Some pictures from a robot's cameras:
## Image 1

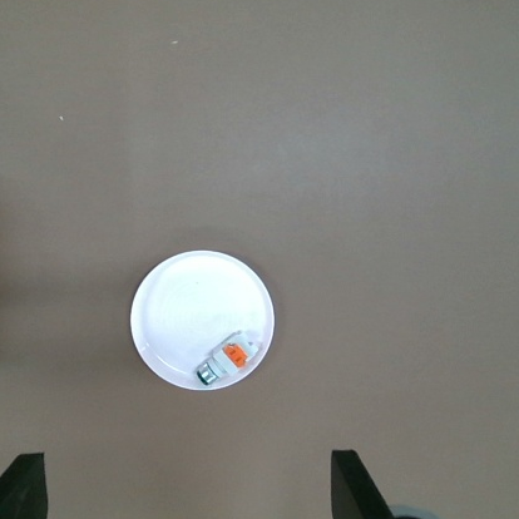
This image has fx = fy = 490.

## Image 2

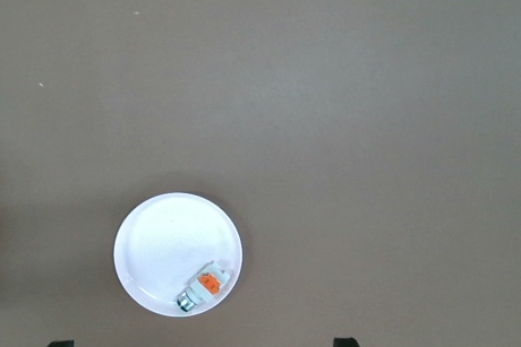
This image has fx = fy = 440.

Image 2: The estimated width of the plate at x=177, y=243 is 186 mm.
